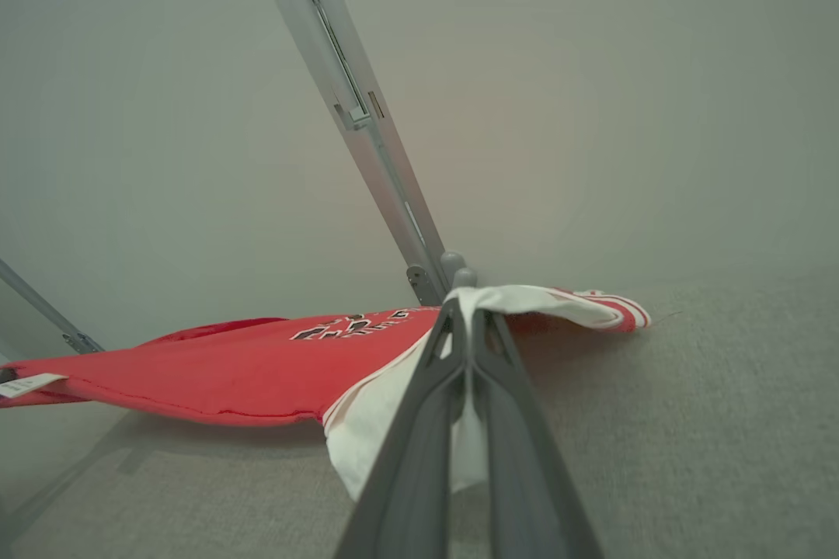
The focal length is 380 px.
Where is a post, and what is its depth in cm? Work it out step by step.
Pixel: (369, 147)
Endpoints: (351, 155), (398, 132)
Apparent size = sqrt((398 - 351)^2 + (155 - 132)^2) = 52 px
Actual size ≈ 7.5 cm
Depth = focal length * actual size / apparent size = 380 * 7.5 / 52 = 54.8 cm
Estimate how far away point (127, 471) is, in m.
0.296
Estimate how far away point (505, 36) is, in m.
0.426
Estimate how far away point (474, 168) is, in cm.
52.4
